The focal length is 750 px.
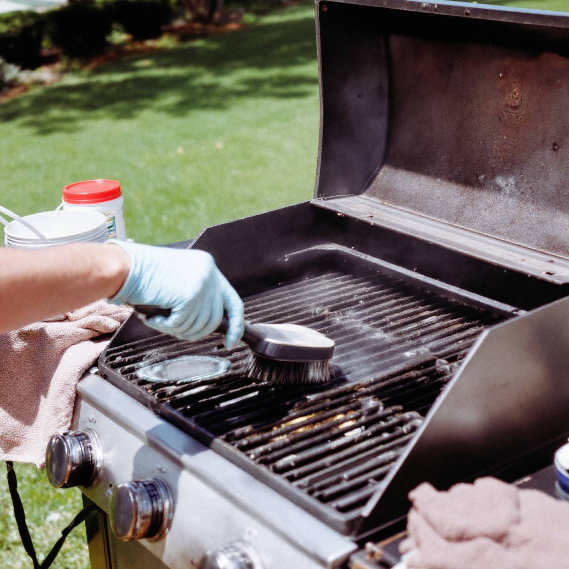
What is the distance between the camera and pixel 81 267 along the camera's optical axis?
1451 mm

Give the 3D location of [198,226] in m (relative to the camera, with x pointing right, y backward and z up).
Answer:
(-0.65, -5.66, 0.44)

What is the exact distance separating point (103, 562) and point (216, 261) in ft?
2.65

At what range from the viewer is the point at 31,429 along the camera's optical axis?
5.79 ft

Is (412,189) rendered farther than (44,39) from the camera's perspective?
No

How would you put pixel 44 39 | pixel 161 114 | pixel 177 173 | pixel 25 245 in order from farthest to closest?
1. pixel 44 39
2. pixel 161 114
3. pixel 177 173
4. pixel 25 245

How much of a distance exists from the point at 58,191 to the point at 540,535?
6130 millimetres

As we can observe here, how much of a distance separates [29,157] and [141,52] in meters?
5.56

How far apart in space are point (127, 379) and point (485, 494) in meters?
0.82

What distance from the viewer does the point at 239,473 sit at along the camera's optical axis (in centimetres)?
132

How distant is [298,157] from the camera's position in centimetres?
716

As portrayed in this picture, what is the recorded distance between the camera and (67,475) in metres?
1.55

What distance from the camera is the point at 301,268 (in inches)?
85.2

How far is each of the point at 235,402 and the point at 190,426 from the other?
0.17 m

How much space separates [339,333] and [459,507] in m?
0.81

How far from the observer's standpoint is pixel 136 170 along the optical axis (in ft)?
23.1

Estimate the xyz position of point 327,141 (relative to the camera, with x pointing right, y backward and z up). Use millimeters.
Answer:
(124, -2192, 414)

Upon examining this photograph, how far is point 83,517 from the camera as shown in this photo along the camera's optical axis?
1743 millimetres

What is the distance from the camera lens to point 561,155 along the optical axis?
5.82 feet

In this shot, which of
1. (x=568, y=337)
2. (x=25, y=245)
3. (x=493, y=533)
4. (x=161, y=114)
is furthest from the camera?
(x=161, y=114)

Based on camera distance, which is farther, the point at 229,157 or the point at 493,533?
the point at 229,157

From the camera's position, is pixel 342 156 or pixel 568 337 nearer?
pixel 568 337

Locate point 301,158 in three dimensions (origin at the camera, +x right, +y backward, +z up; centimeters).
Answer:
(16, -714, 120)
